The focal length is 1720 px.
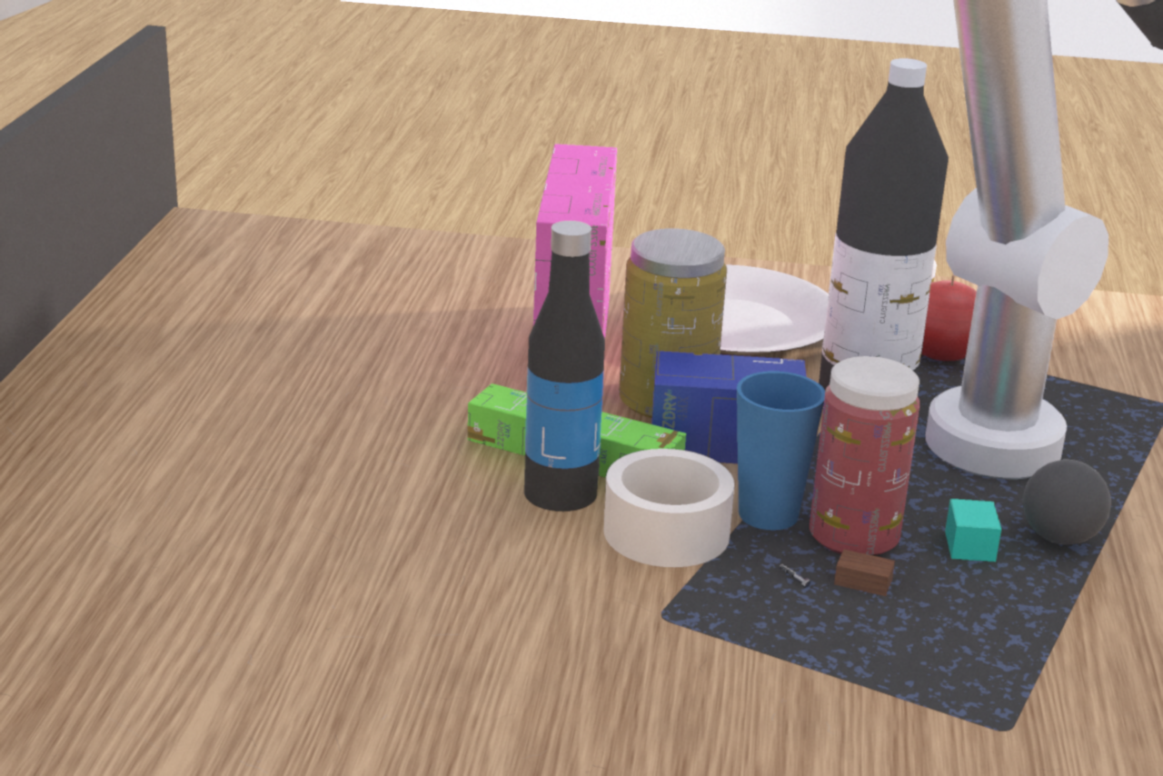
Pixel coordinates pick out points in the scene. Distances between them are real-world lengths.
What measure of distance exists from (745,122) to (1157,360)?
11.236 feet

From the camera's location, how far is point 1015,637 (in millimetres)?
1241

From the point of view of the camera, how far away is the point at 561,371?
4.315ft

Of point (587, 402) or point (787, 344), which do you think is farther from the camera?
point (787, 344)

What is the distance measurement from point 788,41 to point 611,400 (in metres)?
4.48

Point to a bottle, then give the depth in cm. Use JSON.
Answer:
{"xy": [887, 228], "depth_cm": 146.0}

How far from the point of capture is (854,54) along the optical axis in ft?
18.74

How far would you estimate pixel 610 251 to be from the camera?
1638mm

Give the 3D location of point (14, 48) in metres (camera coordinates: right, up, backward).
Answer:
(-1.774, 1.061, -5.370)

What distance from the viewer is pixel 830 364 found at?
1.54 m

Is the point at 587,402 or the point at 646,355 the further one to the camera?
the point at 646,355

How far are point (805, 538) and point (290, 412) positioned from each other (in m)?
0.47

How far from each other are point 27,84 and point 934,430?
4175mm

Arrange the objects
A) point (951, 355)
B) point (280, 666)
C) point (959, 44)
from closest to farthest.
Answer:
point (280, 666) → point (959, 44) → point (951, 355)

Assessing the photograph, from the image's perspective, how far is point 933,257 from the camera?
149.9 centimetres

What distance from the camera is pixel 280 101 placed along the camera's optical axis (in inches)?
197.16

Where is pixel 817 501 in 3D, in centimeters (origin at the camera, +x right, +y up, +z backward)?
(18.2, -8.7, -132.8)

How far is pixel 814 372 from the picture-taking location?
1.62 meters
